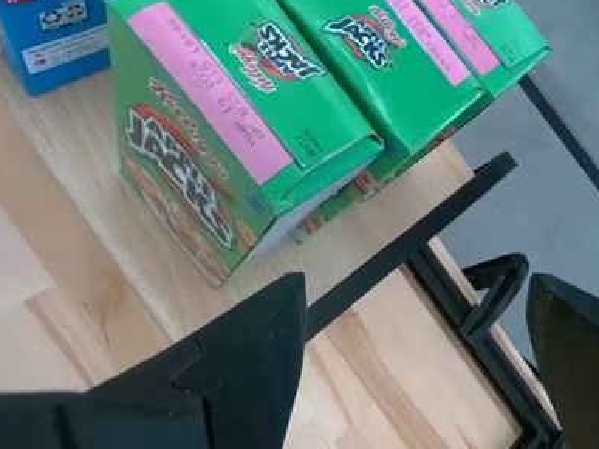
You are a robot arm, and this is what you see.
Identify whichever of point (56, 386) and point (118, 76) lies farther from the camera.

Point (56, 386).

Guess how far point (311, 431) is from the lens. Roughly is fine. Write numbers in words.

Thirty-nine centimetres.

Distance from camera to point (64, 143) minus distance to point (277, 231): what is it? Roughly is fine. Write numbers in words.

Eight centimetres.

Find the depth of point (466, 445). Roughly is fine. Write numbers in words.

Forty-one centimetres.

